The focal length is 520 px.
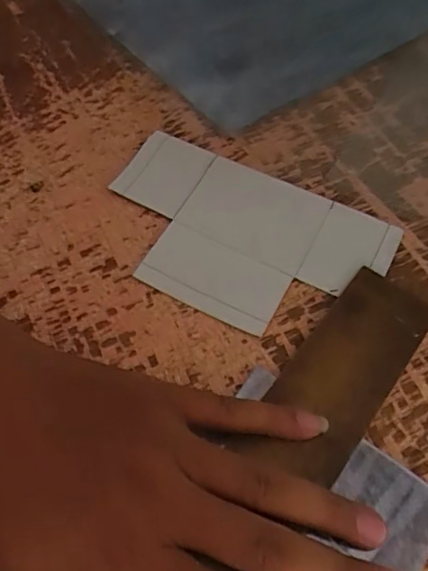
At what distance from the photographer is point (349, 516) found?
0.215 metres

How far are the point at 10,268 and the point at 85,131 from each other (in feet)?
0.379

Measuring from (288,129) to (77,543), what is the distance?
11.30 inches

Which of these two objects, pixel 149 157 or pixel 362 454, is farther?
pixel 149 157

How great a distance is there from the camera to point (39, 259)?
291 mm

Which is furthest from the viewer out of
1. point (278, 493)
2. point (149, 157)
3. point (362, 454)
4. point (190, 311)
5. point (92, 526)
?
point (149, 157)

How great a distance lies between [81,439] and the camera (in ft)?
0.646

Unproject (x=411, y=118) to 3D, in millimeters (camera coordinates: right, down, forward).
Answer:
(144, -122, 383)

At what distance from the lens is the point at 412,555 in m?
0.222

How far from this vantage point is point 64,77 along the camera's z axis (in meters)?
0.377

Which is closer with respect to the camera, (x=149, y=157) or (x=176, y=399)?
(x=176, y=399)

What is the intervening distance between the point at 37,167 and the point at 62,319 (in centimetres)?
11.2

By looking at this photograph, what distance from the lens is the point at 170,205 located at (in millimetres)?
315

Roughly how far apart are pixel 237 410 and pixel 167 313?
0.236 feet

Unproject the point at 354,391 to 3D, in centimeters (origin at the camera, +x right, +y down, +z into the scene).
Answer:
(6.7, 5.0, 25.0)

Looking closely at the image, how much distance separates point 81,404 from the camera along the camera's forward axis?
20.6cm

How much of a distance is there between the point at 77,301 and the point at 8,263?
0.047 m

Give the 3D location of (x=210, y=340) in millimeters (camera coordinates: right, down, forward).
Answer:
(-2, 29, 271)

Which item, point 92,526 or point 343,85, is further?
point 343,85

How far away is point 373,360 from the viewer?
0.260 metres

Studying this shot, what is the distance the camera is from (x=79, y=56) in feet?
1.295

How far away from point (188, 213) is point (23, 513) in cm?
18.7

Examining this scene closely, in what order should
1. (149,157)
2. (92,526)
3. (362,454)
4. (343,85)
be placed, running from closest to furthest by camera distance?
(92,526)
(362,454)
(149,157)
(343,85)
